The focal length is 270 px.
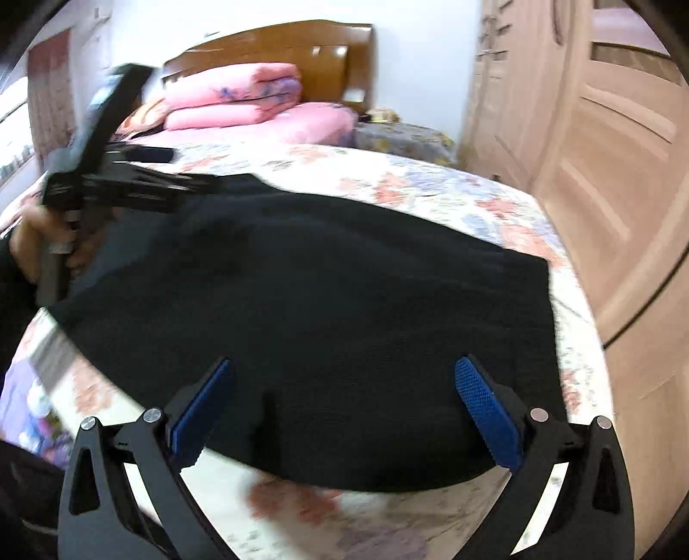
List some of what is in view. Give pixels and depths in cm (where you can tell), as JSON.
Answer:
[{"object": "black pants", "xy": [310, 301], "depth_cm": 19.1}, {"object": "cluttered bedside table", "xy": [400, 133], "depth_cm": 119.5}, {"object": "floral bedsheet", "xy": [452, 189], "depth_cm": 36.5}, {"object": "wooden headboard", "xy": [310, 51]}]

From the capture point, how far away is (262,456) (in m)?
0.12

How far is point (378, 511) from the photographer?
10.7 centimetres

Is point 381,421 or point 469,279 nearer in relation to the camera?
point 381,421

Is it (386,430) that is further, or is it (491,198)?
(491,198)

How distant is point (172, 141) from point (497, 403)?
133.6 cm

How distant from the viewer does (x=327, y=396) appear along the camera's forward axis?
149 millimetres

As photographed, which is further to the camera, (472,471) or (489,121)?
(489,121)

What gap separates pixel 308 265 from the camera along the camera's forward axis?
0.694 ft

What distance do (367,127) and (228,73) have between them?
76.2 centimetres

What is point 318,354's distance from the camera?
0.542ft

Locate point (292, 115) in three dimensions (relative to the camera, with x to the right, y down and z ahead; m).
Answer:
(-0.249, -0.775, 1.020)

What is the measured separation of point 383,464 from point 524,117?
2.485 ft

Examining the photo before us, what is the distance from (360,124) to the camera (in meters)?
1.25

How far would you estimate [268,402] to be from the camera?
0.14 metres

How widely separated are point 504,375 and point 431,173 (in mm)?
348

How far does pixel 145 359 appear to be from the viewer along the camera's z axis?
5.82 inches

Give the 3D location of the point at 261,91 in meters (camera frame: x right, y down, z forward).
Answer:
(-0.388, -0.876, 0.928)
